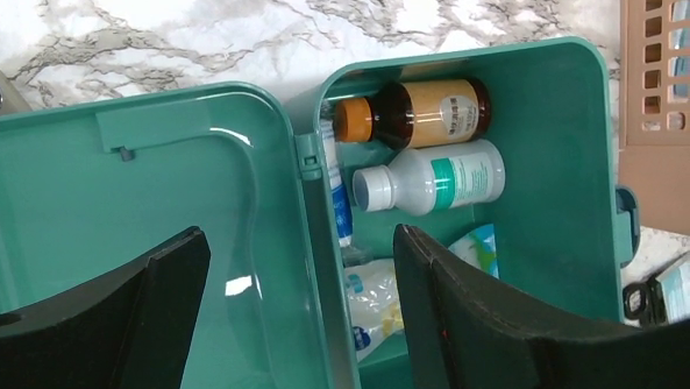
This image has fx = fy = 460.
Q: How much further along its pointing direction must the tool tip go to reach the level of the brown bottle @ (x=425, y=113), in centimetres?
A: 13.3 cm
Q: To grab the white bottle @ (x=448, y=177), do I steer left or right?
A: Right
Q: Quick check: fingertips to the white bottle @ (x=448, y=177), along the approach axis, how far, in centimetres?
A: 10.7 cm
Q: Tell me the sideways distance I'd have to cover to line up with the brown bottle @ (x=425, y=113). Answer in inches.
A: 2.9 in right
